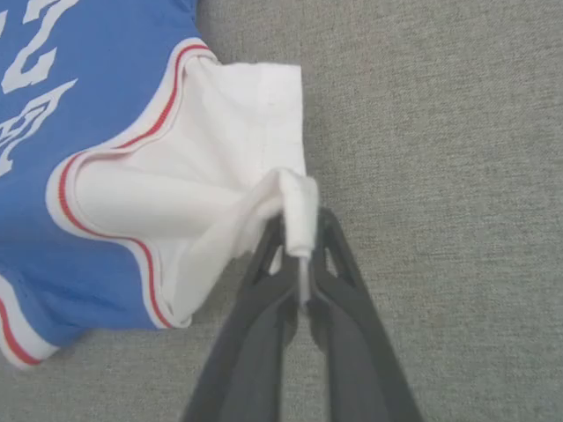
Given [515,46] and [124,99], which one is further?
[124,99]

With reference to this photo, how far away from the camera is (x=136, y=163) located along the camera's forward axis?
0.157m

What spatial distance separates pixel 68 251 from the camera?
0.189 m

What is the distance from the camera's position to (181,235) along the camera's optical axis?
152 mm

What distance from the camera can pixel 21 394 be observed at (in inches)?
8.82

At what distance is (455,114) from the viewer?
0.539 feet

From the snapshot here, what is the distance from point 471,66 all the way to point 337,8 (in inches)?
2.73

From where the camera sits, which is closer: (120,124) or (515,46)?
(515,46)

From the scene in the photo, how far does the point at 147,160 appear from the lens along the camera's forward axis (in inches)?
6.24

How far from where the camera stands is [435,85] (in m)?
0.170

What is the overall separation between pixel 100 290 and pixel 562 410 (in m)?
0.174

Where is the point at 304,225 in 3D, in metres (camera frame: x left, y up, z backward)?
(-0.005, -0.003, -0.092)

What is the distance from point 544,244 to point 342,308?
101 millimetres

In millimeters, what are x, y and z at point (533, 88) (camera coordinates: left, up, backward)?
(-93, 45, -156)

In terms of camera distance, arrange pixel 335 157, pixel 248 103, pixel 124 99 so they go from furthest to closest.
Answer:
1. pixel 124 99
2. pixel 335 157
3. pixel 248 103

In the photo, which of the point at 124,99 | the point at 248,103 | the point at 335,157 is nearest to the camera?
the point at 248,103

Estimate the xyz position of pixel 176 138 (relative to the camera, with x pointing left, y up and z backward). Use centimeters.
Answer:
(3.9, 2.7, -16.3)

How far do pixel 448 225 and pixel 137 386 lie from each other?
148 mm

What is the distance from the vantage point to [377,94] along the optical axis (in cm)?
17.8

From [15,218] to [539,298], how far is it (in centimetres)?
20.0

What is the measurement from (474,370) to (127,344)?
0.146 metres

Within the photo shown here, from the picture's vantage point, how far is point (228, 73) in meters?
0.166

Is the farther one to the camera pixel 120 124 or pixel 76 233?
pixel 120 124
